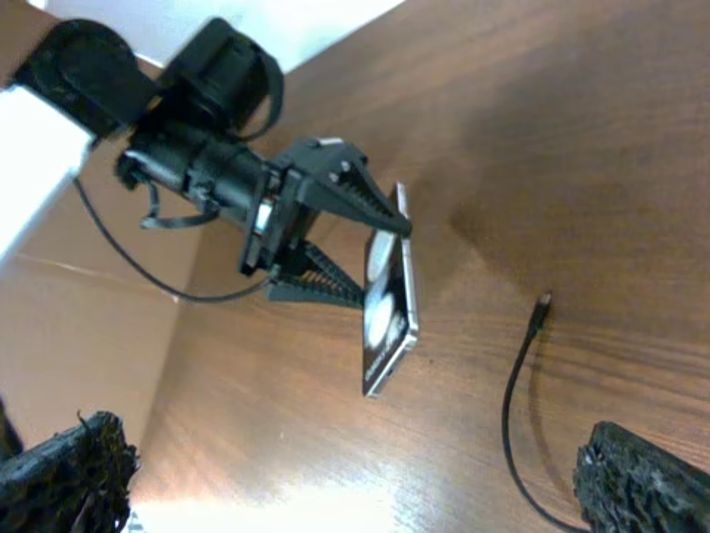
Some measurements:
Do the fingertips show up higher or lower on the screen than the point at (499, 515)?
The fingertips are higher in the picture.
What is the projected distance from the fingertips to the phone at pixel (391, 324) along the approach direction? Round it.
18 centimetres in the pointing direction.
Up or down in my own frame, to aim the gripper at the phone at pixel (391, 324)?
Shift down.
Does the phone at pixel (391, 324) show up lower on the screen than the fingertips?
No.
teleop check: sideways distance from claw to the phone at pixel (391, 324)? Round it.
2 centimetres to the right, approximately.
